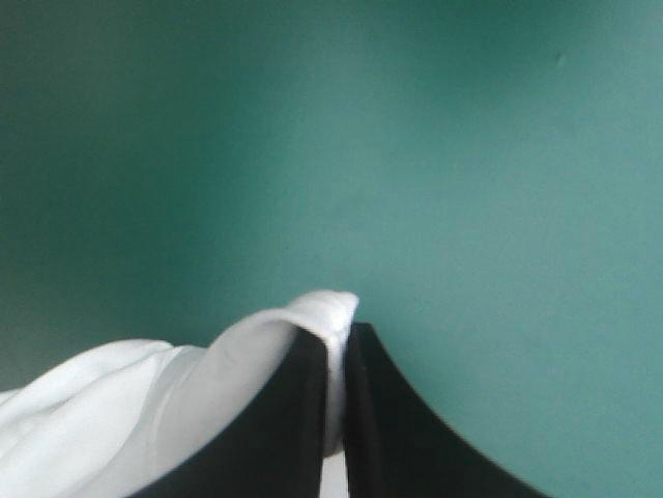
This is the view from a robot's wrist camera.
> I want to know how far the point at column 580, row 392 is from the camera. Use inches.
Approximately 9.6 inches
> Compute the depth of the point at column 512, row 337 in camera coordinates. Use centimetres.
Approximately 25.0 centimetres
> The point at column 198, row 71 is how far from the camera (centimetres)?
Approximately 28.7 centimetres
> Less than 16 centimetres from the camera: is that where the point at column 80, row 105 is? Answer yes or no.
No
